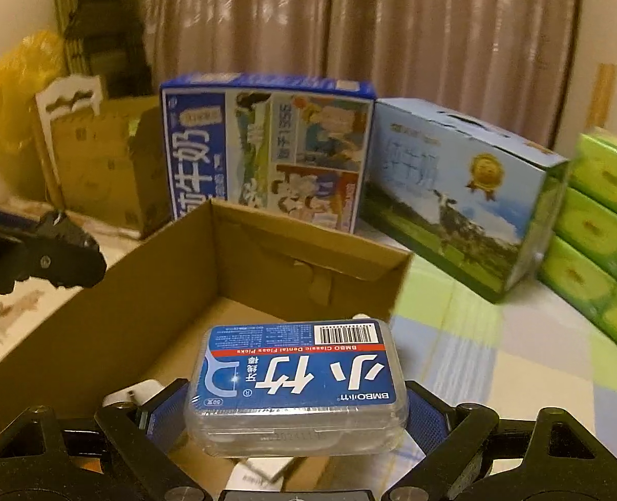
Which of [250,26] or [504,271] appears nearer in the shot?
[504,271]

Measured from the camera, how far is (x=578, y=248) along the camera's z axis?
1.500 ft

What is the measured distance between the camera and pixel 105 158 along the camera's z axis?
1047mm

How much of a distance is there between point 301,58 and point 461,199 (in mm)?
1202

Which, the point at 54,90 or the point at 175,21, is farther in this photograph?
the point at 175,21

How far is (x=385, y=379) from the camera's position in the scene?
0.396ft

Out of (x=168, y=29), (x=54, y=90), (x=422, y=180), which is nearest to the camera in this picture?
(x=422, y=180)

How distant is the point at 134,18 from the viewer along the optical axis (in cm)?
153.3

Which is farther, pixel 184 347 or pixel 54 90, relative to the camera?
pixel 54 90

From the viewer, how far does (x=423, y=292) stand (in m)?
0.486

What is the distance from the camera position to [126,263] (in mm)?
291

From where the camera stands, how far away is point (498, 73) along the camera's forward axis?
111.6 centimetres

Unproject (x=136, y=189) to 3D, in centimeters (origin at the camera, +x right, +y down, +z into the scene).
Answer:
(-52.2, -19.9, 108.6)

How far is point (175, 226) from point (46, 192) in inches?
50.27

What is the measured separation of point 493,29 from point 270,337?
139.0 cm

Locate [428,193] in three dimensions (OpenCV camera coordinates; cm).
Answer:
(16.5, -8.2, 51.0)

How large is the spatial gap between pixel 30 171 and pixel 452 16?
5.565 ft

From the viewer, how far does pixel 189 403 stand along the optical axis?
0.373ft

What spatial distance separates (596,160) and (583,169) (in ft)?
0.085

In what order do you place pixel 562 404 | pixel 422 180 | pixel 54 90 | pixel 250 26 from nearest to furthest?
pixel 562 404 < pixel 422 180 < pixel 54 90 < pixel 250 26

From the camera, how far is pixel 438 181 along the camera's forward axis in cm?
49.0

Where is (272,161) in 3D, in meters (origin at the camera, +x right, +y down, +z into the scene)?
(-0.047, -0.119, 0.499)

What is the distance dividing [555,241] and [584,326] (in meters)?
0.134
